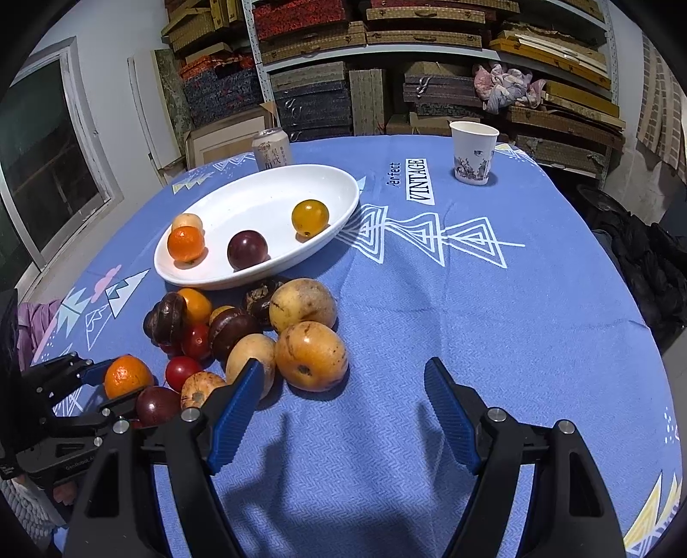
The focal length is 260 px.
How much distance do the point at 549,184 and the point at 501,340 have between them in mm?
348

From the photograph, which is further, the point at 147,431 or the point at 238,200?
the point at 238,200

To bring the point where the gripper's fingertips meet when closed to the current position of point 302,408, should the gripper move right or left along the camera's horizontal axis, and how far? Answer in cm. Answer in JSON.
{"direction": "left", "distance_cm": 2.8}

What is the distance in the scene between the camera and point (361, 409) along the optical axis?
148 mm

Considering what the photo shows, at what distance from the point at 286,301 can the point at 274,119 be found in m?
1.366

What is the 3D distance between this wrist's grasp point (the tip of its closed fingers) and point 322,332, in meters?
0.028

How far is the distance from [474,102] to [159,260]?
135.3cm

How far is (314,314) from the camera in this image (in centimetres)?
16.8

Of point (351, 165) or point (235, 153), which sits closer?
point (351, 165)

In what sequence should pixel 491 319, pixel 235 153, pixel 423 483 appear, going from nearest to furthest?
pixel 423 483 < pixel 491 319 < pixel 235 153

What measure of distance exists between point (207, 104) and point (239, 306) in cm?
170.1

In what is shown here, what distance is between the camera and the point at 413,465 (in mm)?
120

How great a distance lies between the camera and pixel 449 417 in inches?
3.19

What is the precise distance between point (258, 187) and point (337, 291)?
0.254 metres

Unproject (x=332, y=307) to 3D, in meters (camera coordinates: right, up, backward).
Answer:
(-0.009, -0.009, -0.176)

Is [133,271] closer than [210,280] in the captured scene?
No

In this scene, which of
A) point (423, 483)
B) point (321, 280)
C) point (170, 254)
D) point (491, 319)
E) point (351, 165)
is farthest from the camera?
point (351, 165)

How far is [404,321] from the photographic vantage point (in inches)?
7.42

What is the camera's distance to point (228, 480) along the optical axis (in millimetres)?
122

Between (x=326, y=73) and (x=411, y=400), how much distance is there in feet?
4.659

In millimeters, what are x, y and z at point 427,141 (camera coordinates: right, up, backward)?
(177, 327, -479)

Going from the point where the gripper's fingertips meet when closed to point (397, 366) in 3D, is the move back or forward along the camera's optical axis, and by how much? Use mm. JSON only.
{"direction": "forward", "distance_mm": 36}

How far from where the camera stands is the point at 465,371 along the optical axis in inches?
6.04

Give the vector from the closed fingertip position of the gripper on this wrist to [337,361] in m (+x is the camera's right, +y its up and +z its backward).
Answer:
(-0.005, -0.002, -0.015)

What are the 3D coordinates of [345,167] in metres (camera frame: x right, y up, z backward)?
(-0.001, 0.212, -0.410)

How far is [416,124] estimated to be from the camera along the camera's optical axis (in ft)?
3.474

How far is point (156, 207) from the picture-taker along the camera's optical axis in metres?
0.476
